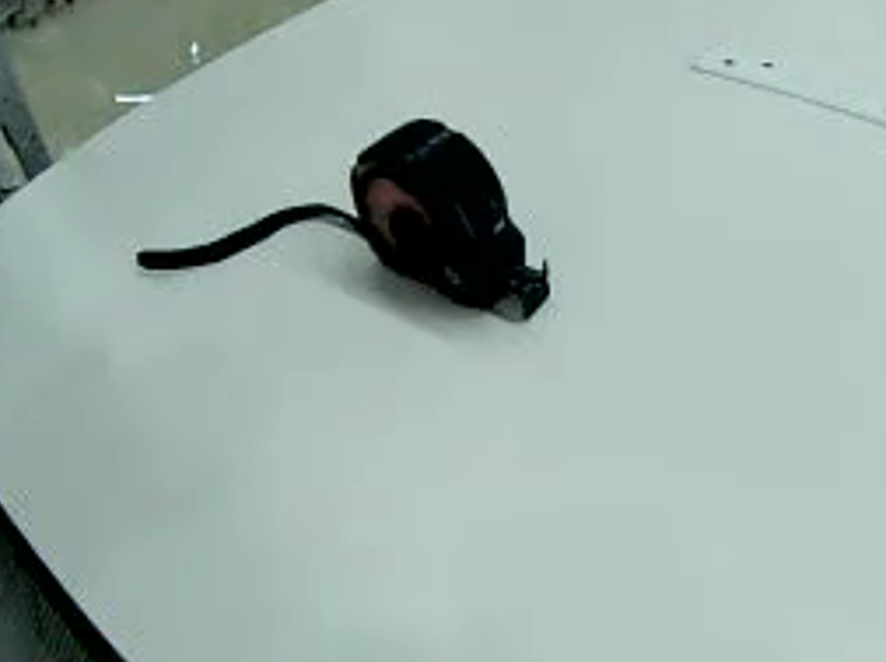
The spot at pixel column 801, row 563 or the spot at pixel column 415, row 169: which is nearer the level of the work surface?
the spot at pixel column 801, row 563
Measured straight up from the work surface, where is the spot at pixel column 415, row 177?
76 mm
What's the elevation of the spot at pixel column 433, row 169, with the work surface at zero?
79 mm
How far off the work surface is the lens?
270 mm
